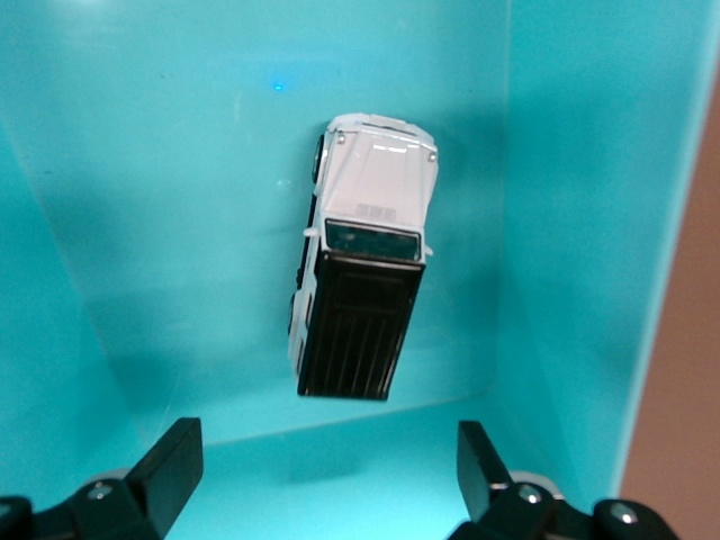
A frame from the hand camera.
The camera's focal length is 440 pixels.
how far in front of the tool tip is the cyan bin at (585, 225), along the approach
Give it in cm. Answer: 0.9 centimetres.
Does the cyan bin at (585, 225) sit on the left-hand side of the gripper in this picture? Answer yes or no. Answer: No.
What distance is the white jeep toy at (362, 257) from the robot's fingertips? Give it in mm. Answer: 66 millimetres.
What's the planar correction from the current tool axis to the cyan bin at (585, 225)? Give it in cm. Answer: Right: 9.6 centimetres, up: 7.7 centimetres.
